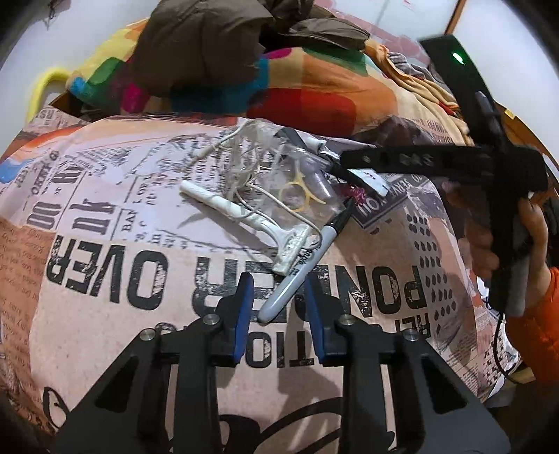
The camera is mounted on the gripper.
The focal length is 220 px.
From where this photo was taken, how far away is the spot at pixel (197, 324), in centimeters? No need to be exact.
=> 7
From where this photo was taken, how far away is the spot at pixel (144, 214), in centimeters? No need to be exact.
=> 14
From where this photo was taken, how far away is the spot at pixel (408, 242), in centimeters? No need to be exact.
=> 19
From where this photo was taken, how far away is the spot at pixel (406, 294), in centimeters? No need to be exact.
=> 15
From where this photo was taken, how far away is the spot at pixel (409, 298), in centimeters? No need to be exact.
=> 15
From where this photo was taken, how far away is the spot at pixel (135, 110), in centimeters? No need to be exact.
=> 30
